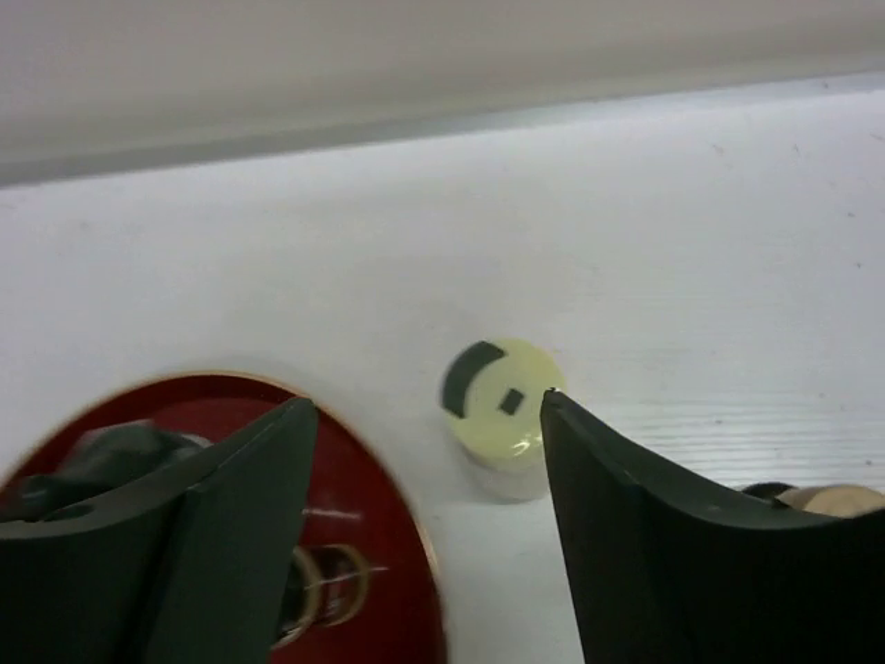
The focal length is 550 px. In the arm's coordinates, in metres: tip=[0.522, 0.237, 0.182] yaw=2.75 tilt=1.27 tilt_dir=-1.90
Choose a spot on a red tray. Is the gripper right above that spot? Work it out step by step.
Red tray: at (357, 508)
Going straight down, the gripper lands at: (459, 445)
Offset right in the image: about -0.075 m
Offset up in the image: about -0.012 m
Image right, in the arm's axes = (cos(yaw), sin(yaw)) = (cos(2.75), sin(2.75)) = (-0.924, 0.382)
Image up, in the arm's axes = (-sin(yaw), cos(yaw)) = (-0.382, -0.924)
Move = offset right * image right + offset up * image up = -0.075 * (-0.924, 0.382) + (-0.012) * (-0.382, -0.924) = (0.074, -0.018) m
Target = tip + move = (0.522, 0.237) + (0.074, -0.018) = (0.596, 0.219) m
Distance to move = sqrt(0.074^2 + (-0.018)^2) = 0.076 m
Lined up (within 0.02 m)? 0.076 >= 0.02, so no
